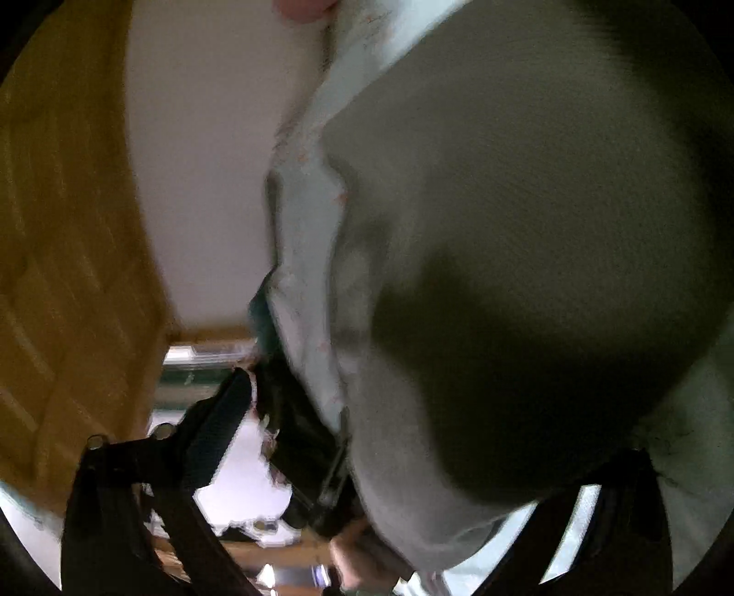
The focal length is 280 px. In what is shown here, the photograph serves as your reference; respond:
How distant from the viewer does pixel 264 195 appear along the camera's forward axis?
109.3cm

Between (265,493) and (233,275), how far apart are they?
5.782 ft

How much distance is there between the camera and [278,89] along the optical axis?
823 millimetres

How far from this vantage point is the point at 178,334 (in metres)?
1.356

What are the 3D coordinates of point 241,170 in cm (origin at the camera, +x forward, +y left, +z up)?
(98.6, 51.7, 52.5)

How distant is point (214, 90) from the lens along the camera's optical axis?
735 mm

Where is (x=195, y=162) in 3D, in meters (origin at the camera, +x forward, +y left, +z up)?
(0.884, 0.698, 0.550)

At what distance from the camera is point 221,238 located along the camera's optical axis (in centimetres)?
113.7

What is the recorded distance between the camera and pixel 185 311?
51.47 inches

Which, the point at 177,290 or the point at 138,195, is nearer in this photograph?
the point at 138,195

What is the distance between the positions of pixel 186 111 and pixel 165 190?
1.131 ft

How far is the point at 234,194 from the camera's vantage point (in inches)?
40.86

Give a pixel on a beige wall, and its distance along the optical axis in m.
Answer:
(197, 161), 0.886 m

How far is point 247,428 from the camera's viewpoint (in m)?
2.049

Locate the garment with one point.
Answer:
(528, 206)

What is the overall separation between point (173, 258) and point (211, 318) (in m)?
0.425

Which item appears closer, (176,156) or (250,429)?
(176,156)

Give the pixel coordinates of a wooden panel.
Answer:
(69, 229)

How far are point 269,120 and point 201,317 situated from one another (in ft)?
3.498
